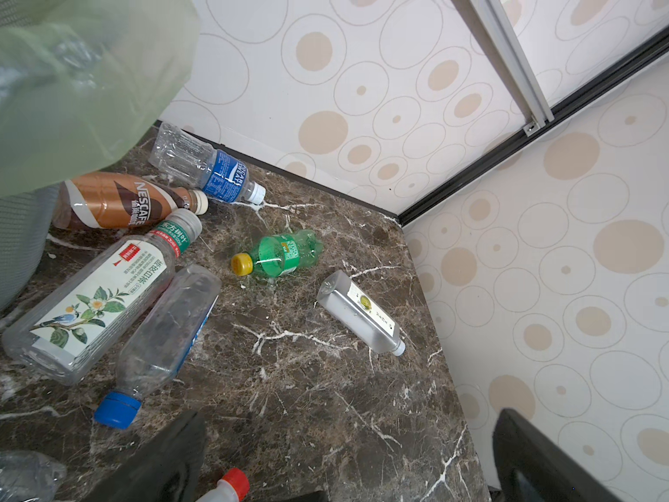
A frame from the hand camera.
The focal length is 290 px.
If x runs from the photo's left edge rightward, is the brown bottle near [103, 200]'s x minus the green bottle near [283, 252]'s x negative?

yes

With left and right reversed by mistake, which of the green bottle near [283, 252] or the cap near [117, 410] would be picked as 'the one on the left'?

the green bottle

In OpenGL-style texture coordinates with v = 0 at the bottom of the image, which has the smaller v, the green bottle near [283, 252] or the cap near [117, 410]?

the cap

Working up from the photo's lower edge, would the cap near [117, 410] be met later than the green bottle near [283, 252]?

no

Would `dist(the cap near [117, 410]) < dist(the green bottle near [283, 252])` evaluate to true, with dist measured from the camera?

yes

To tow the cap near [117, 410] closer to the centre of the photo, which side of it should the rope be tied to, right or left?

right

